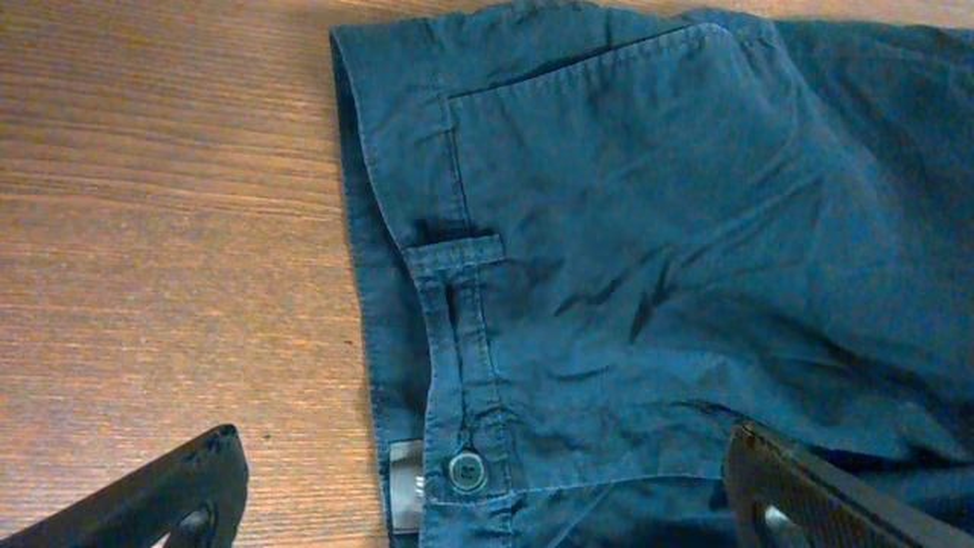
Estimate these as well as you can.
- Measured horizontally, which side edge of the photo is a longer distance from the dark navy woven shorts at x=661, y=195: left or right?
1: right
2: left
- 2
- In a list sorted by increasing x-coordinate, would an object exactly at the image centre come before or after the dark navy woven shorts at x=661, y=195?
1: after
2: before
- 2
